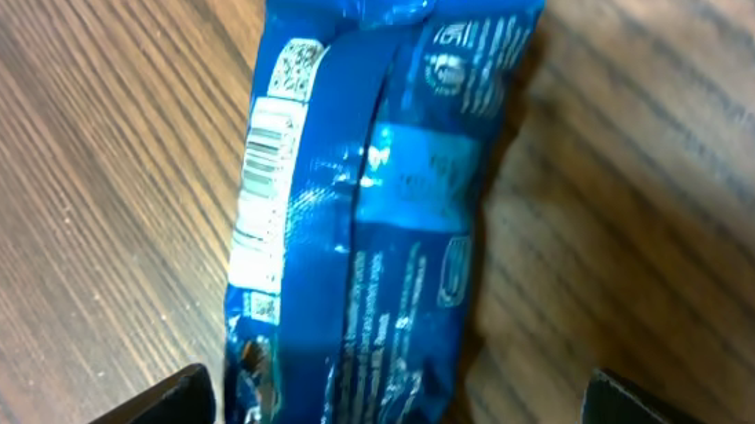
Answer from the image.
> How far do the fingertips need to slide left or right to match up with the glossy blue Oreo snack packet near x=390, y=55, in cm? Format: JSON Count right as positive.
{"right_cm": -0.1}
> Checking: how far is the glossy blue Oreo snack packet near x=390, y=55 from my camera right now, in cm? Format: JSON
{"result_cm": 7.6}
> How much up-down offset separates the glossy blue Oreo snack packet near x=390, y=55 from the TCP's approach line in the tool frame, in cm? Format: JSON Positive means down.
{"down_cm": -6.6}
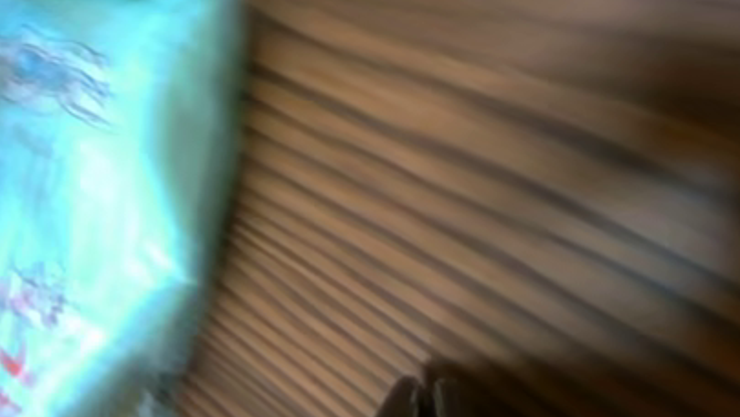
> How far do the fingertips need to slide left or right to match up with the packet near x=75, y=132, in cm? Format: JSON Positive means right.
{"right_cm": -6.3}
> Checking: how far is the packet near x=75, y=132 from my camera right now, in cm? Format: JSON
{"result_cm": 10.6}
> How much up-down offset separates the packet near x=75, y=132 from the TCP's approach line in the tool frame, in cm? Format: JSON Use signs: + is down.
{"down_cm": -3.7}
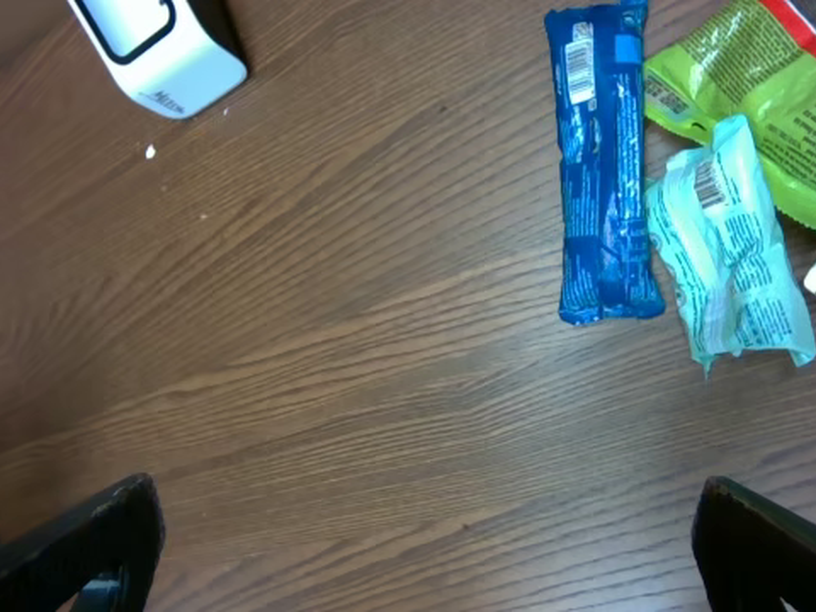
> How far do the fingertips need to slide left or right to match up with the white barcode scanner near x=164, y=41, in cm? Format: JSON Use signs: + is right.
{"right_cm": -19.3}
> Checking: how far is the white barcode scanner near x=164, y=41 from my camera right now, in cm? Format: JSON
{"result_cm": 39.8}
> How much up-down offset separates the white barcode scanner near x=164, y=41 from the TCP's approach line in the tool frame, in cm? Format: JSON Count down as positive.
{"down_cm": -8.0}
